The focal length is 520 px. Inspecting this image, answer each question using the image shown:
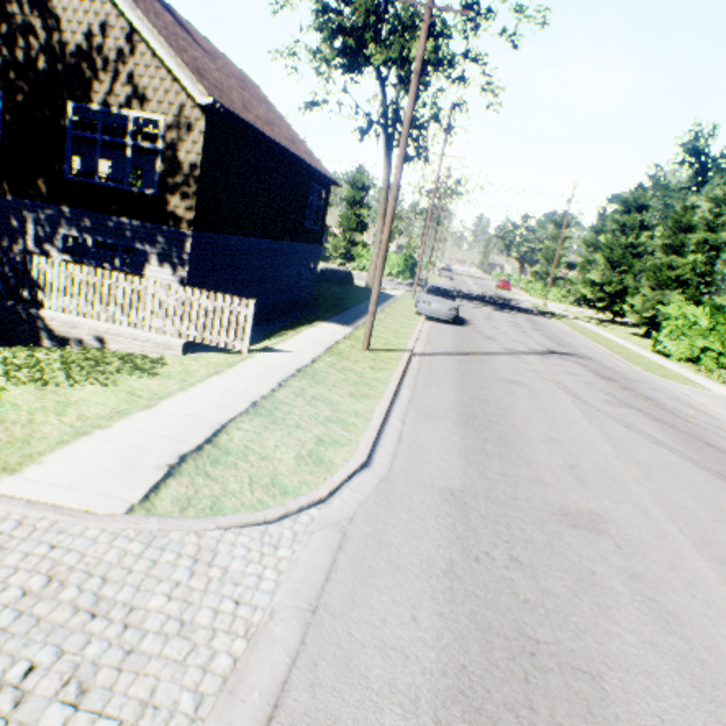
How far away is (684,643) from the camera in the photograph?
194 inches

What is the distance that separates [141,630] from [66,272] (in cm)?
1117

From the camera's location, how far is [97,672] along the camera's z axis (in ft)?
11.2

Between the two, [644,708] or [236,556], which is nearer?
[644,708]

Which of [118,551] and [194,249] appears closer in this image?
[118,551]

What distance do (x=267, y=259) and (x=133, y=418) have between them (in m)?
14.5

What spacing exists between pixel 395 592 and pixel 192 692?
1.98 m

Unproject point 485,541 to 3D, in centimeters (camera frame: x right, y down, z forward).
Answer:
(138, 201, 601)

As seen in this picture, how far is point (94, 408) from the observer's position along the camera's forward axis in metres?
7.61

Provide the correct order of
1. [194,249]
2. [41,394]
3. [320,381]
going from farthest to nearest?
[194,249], [320,381], [41,394]

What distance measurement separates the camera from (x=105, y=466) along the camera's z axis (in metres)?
5.88

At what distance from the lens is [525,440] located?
9.93m

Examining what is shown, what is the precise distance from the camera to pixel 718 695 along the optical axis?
4.36 meters

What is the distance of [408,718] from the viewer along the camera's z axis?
11.7 feet

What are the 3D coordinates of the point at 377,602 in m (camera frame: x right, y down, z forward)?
(0.13, 2.08, 4.65)

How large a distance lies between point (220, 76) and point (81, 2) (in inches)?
187

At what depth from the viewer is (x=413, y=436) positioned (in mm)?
9022

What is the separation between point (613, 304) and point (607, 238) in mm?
5736

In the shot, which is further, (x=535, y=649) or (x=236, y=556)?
(x=236, y=556)

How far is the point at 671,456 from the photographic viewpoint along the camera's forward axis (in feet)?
34.8

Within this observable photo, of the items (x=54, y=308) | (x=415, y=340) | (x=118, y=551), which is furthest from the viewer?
(x=415, y=340)

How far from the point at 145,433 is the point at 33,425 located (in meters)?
1.40

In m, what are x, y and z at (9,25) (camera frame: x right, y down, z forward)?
(-9.81, -9.36, 14.07)
